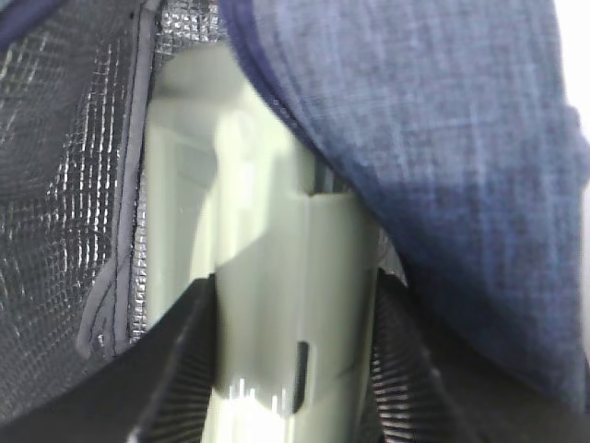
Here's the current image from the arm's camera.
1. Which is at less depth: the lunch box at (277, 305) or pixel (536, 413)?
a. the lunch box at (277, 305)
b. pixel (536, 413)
b. pixel (536, 413)
